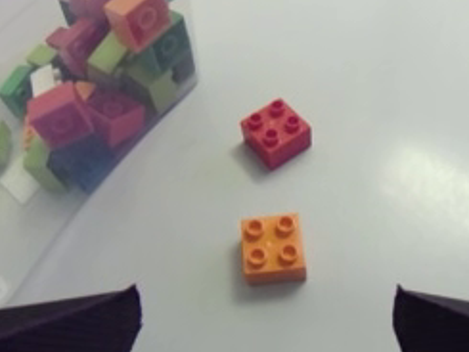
Q: open gripper how much for the orange duplo brick at (272, 245)?
A: 30 mm
